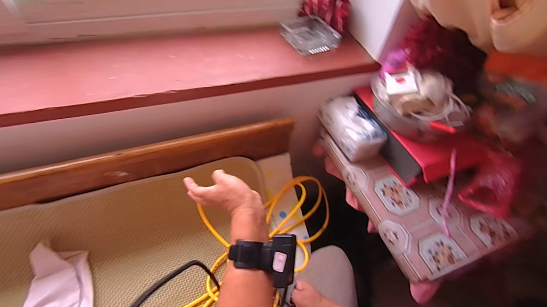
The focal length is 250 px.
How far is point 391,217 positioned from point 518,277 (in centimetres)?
91.2

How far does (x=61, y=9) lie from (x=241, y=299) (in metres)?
0.69

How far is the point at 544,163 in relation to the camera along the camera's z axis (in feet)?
1.97

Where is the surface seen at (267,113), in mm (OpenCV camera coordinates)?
(-18, -115, 719)

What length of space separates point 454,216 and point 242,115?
0.57 metres

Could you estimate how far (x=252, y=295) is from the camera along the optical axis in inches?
13.03

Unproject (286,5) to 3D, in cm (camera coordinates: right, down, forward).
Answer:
(3.5, -39.9, 67.8)

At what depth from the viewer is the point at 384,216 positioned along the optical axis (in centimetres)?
55.4

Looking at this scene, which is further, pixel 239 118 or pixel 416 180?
pixel 239 118

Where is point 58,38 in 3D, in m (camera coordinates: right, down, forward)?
(-0.489, -0.261, 0.570)

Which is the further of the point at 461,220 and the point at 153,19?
the point at 153,19

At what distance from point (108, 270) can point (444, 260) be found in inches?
28.64

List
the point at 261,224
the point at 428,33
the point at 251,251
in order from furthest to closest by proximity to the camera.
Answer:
the point at 428,33
the point at 261,224
the point at 251,251

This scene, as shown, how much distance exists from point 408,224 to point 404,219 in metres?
0.01

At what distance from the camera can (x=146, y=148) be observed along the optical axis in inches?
21.03

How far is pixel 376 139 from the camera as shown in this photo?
597mm

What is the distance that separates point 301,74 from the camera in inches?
23.11

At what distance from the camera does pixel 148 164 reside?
56.6 cm

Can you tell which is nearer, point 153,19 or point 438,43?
point 438,43

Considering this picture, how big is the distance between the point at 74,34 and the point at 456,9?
0.78 m

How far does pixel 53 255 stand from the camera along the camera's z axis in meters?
0.56

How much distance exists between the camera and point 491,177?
1.686ft

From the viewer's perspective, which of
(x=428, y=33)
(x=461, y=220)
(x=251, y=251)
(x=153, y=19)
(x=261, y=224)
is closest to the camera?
(x=251, y=251)
